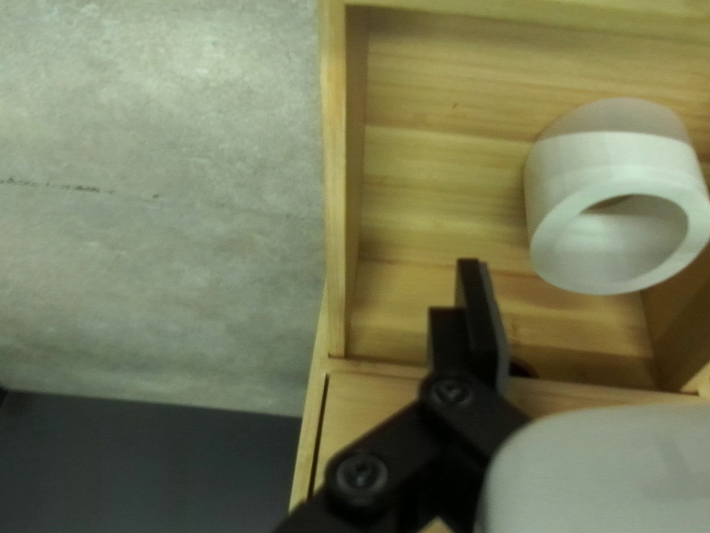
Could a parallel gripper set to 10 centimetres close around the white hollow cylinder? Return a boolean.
True

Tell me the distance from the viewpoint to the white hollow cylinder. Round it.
Approx. 24 centimetres.

